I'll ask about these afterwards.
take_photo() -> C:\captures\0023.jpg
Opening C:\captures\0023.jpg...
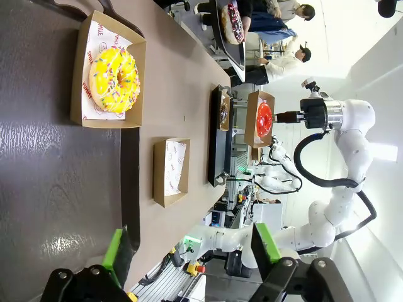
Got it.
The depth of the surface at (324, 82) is 404.7 centimetres.
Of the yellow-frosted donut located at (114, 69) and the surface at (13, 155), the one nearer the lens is the surface at (13, 155).
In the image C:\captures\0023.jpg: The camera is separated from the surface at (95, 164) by 31.0 centimetres.
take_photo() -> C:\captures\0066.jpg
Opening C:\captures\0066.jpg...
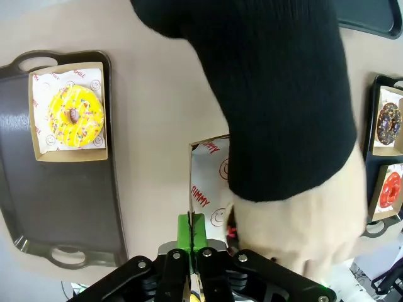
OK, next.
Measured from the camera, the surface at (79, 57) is 29.4 centimetres away.
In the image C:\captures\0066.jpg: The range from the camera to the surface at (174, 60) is 33.3 centimetres.
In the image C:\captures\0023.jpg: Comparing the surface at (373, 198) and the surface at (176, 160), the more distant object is the surface at (373, 198).
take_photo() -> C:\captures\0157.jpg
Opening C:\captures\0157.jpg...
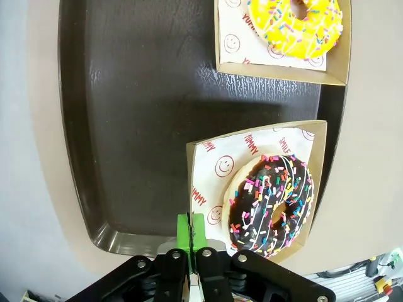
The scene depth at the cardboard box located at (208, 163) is 15.4 centimetres.
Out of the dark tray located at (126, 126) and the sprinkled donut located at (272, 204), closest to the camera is the sprinkled donut.
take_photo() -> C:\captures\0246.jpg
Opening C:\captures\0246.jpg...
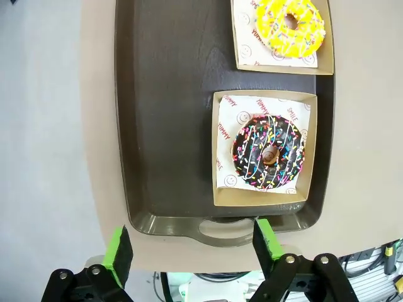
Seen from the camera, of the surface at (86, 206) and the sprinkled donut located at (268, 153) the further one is the surface at (86, 206).
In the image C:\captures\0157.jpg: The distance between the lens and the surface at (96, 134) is 23.7 centimetres.
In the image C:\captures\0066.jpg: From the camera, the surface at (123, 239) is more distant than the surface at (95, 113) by 10.2 centimetres.
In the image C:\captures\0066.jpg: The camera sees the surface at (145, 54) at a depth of 32.5 centimetres.
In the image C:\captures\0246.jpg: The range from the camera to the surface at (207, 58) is 28.1 centimetres.
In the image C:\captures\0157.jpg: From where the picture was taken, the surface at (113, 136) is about 23.8 centimetres away.
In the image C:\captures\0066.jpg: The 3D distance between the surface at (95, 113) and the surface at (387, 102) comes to 55.8 centimetres.
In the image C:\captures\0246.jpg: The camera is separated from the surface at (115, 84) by 27.0 centimetres.
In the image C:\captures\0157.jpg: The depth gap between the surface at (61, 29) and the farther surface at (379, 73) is 4.4 centimetres.
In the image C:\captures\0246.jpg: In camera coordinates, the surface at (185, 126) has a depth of 30.5 centimetres.
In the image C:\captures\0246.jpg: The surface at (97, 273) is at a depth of 9.1 centimetres.
